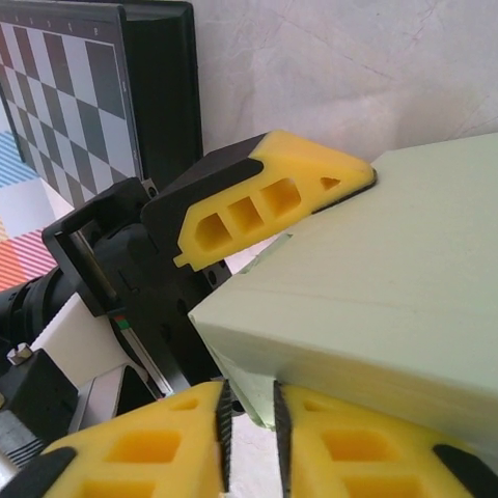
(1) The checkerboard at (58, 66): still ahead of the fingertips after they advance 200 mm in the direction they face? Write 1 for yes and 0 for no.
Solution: 1
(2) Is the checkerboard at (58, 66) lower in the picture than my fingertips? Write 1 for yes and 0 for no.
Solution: 0.
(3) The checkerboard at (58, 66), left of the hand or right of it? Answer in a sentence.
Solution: Aligning the TCP with the checkerboard at (58, 66) requires a shift to the left.
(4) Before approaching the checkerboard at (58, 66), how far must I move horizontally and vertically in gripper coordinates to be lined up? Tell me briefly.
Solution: The gripper should go 140 mm left and 62 mm up.
